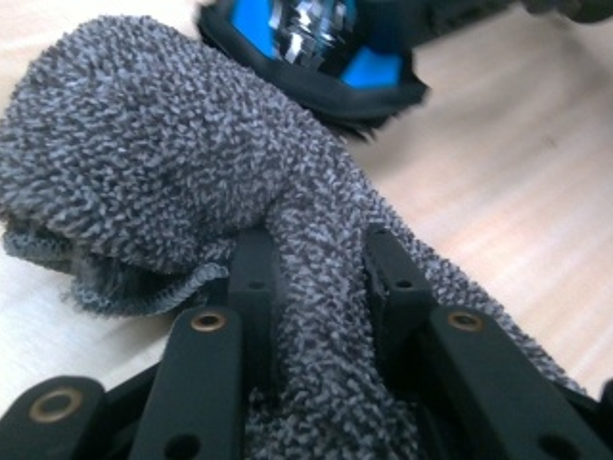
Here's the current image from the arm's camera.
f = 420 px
(1) In the actual world, pixel (537, 91) is how far from pixel (410, 284)? A rough figure will do. Reply in plain English.
Solution: As the crow flies, pixel (537, 91) to pixel (410, 284) is 6 in.
(2) Length of the straight line joining the grey terry cloth near (154, 181) and pixel (389, 54)? A rough figure will do. Reply in plain English.
Solution: The grey terry cloth near (154, 181) and pixel (389, 54) sit about 3 in from each other.
(3) At what distance from the camera does the grey terry cloth near (154, 181) appear? A rough figure will do. Reply in plain English.
Solution: From where the picture was taken, the grey terry cloth near (154, 181) is about 3 in away.
